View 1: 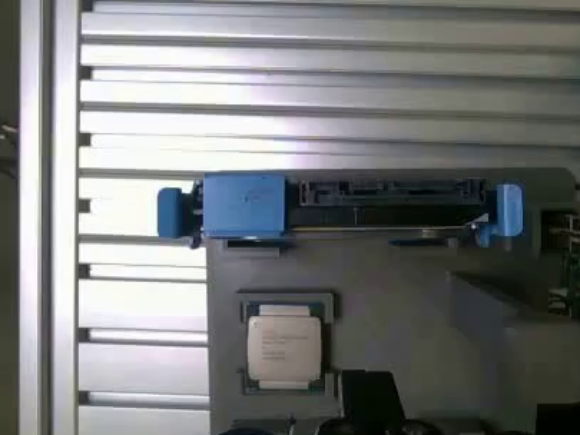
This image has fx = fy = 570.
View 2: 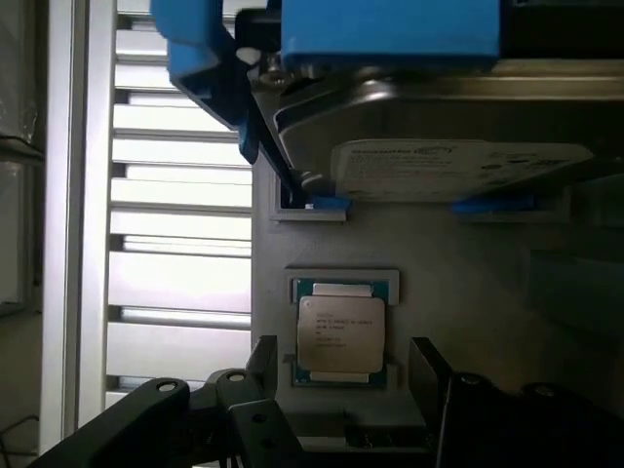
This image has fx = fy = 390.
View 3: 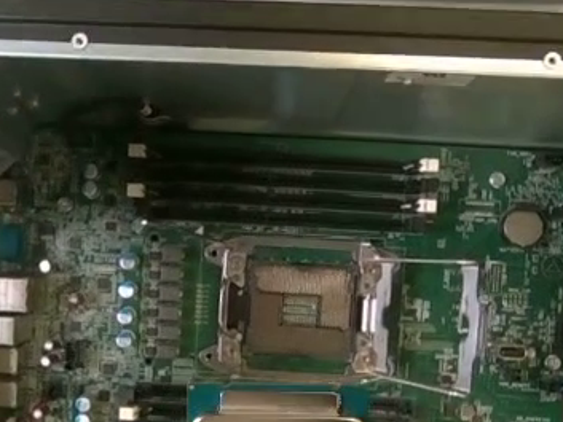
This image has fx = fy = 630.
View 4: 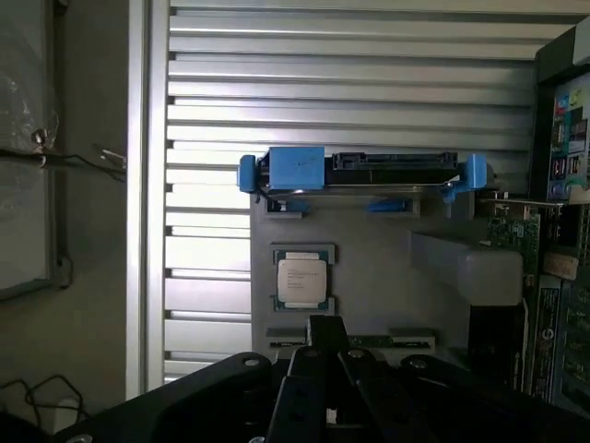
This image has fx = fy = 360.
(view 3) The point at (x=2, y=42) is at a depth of 18.9 cm.
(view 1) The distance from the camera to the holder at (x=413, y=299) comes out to 32.7 cm.
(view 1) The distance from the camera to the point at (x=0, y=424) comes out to 121.2 cm.
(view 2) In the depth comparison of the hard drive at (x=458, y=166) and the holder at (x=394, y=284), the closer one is the hard drive.
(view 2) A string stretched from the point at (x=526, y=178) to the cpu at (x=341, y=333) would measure 10.7 cm.
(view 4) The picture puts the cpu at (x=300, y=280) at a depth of 31.3 cm.
